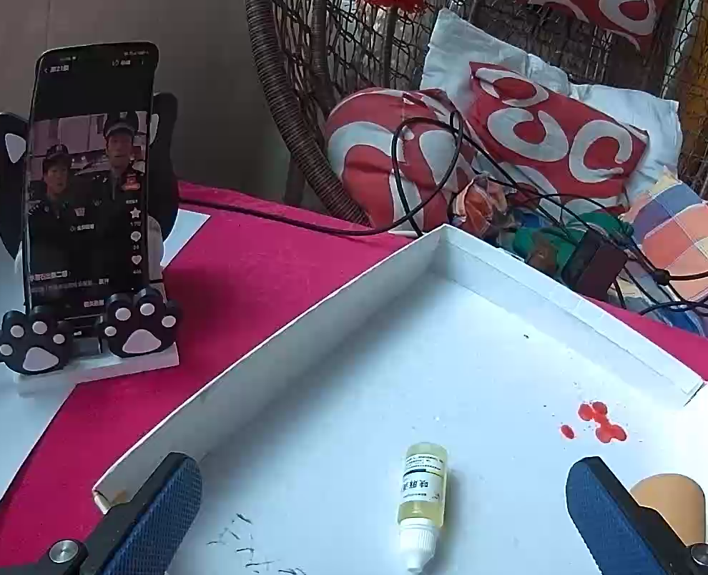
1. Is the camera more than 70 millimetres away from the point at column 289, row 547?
Yes.
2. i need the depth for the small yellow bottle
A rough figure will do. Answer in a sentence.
The small yellow bottle appears at a camera distance of 164 millimetres.
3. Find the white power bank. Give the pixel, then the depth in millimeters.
I don't see a white power bank.
